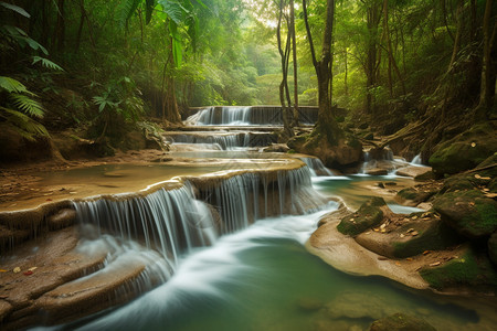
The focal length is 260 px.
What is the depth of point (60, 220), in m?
3.016
